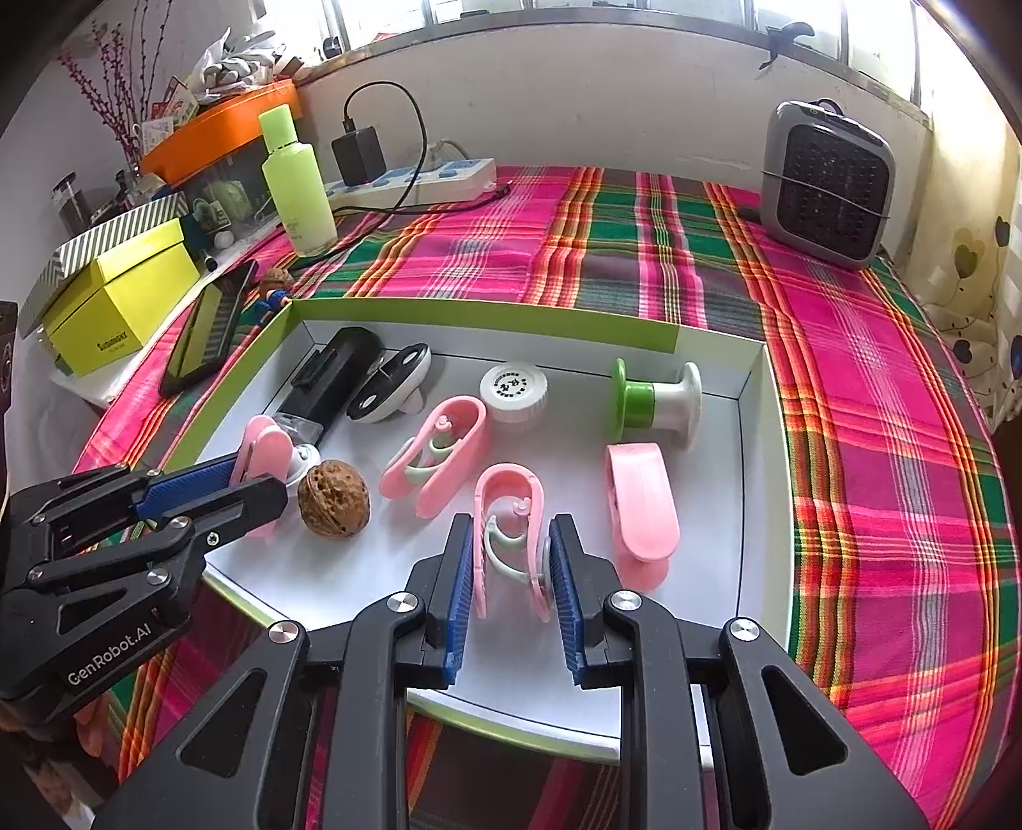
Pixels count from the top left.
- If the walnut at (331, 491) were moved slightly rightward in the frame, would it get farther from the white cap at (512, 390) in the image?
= no
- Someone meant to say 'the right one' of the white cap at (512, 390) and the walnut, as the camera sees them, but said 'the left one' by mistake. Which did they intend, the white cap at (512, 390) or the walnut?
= the white cap
